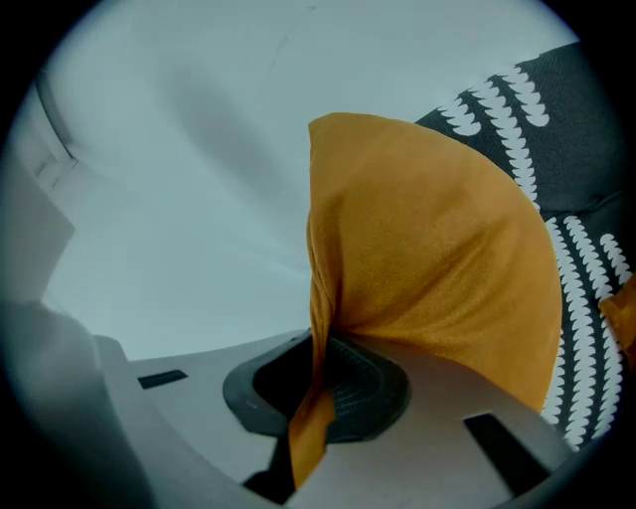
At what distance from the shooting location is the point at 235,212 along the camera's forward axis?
322 millimetres

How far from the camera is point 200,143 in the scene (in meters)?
0.274

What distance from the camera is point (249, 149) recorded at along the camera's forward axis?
0.941 feet

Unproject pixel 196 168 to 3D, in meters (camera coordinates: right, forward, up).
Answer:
(-0.336, 0.296, 0.233)

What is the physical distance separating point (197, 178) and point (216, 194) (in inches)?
3.30

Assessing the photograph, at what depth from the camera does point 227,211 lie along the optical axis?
32.2cm

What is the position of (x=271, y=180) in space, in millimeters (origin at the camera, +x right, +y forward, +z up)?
(-112, 304, 168)

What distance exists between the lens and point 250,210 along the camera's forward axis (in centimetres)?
32.0

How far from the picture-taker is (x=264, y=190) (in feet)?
1.019

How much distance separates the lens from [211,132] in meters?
0.267

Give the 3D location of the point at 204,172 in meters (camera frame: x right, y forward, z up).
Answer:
(-0.308, 0.302, 0.218)

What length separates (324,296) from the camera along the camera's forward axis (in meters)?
0.106

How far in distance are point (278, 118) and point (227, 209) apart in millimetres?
244

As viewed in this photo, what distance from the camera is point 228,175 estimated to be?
306 millimetres
